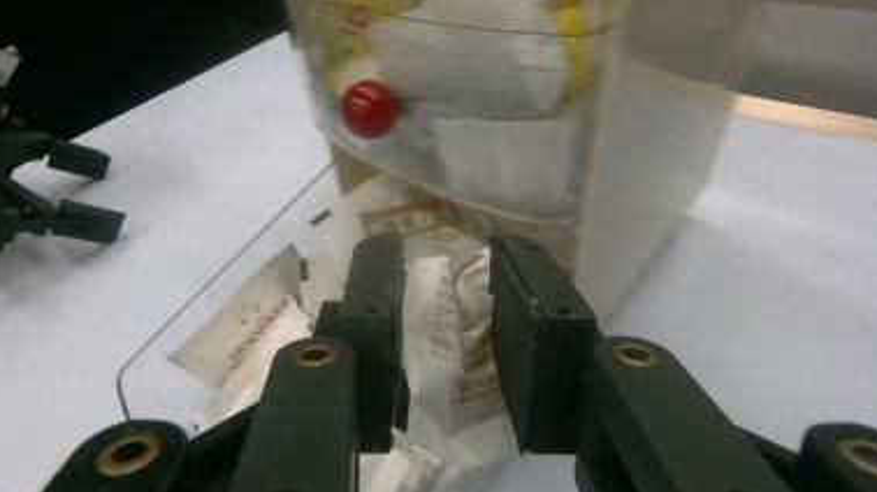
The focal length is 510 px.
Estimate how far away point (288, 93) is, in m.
0.467
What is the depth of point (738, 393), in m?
0.211
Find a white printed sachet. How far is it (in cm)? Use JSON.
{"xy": [453, 330], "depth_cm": 9.1}
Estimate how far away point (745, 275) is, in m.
0.254
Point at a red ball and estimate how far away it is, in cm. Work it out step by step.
Location: (367, 105)
Edge pixels: (349, 89), (388, 128)
Span in the image = sqrt((388 - 349)^2 + (128 - 89)^2) = 55 px
Physical span: about 1.6 cm
Distance = focal length * physical span / span in the image = 510 * 1.6 / 55 = 14.8 cm
